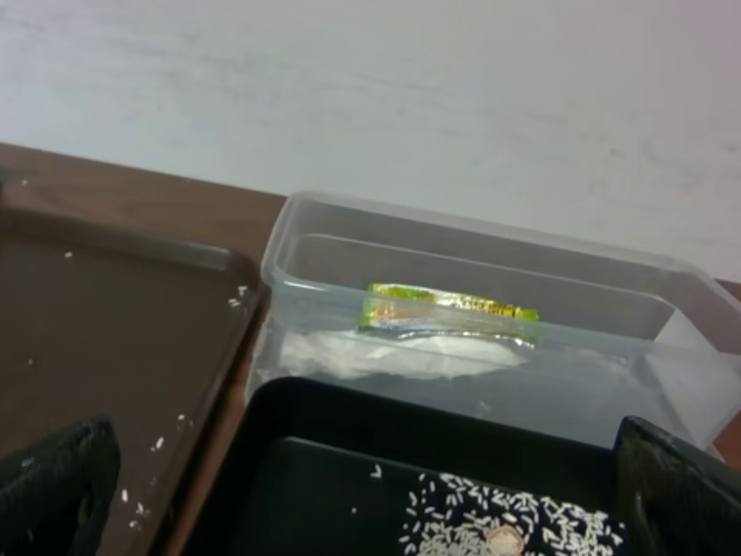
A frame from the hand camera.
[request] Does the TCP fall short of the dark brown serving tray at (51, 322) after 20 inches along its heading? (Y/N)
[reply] N
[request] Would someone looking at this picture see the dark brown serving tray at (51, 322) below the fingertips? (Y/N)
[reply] N
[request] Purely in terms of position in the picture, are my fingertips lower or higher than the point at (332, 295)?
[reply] lower
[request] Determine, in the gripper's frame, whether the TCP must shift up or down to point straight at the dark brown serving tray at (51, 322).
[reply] down
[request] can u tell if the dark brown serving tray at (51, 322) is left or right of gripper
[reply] left
